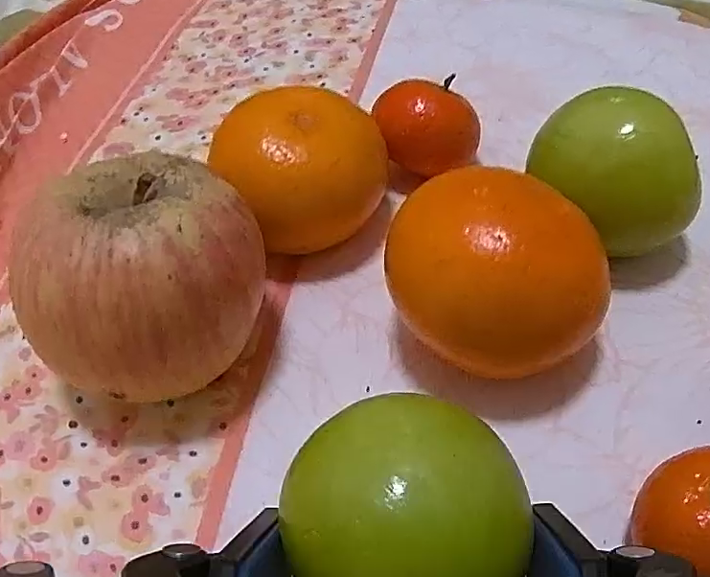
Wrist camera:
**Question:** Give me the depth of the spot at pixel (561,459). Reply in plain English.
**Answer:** Maybe 18.3 centimeters.

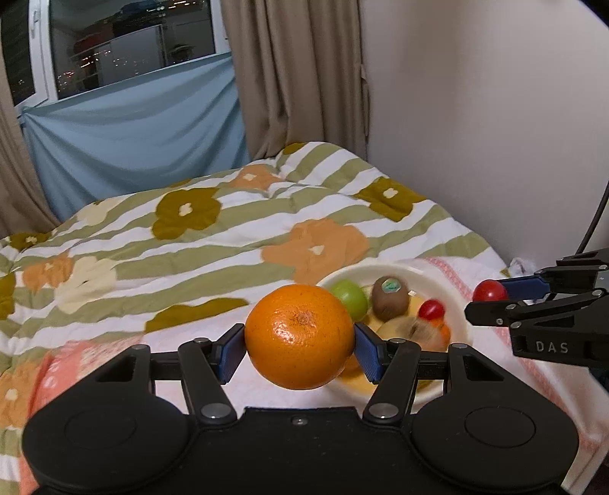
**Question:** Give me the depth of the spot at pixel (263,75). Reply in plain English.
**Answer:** Maybe 99.0 centimeters.

